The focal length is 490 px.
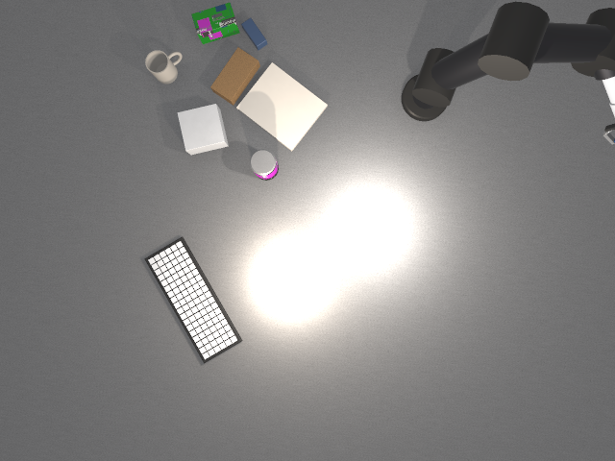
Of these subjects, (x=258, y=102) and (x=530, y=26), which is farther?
(x=258, y=102)

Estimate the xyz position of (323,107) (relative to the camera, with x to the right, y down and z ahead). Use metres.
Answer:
(0.047, -0.368, 1.469)

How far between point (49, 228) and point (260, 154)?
69.1 centimetres

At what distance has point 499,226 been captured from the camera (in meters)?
1.466

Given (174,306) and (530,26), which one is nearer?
(530,26)

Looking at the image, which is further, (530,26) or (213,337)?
(213,337)

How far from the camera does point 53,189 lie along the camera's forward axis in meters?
1.495

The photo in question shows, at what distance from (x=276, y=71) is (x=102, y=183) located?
2.052 feet

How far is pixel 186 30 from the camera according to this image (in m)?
1.507

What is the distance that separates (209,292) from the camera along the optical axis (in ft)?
4.781

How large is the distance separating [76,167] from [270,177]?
0.597m

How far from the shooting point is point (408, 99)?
4.759 ft

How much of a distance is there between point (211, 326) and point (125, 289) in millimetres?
285

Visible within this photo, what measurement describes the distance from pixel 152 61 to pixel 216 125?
27.4 centimetres

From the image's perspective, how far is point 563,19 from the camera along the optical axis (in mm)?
1487

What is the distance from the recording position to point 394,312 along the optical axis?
1.461 m

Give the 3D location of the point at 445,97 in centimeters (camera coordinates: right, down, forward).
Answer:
(35.3, -34.1, 126.3)

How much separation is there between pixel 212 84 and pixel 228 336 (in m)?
0.743

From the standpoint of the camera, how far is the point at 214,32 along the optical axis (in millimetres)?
1451

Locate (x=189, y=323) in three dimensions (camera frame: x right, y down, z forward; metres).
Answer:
(-0.347, 0.274, 1.454)

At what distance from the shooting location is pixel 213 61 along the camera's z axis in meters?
1.501
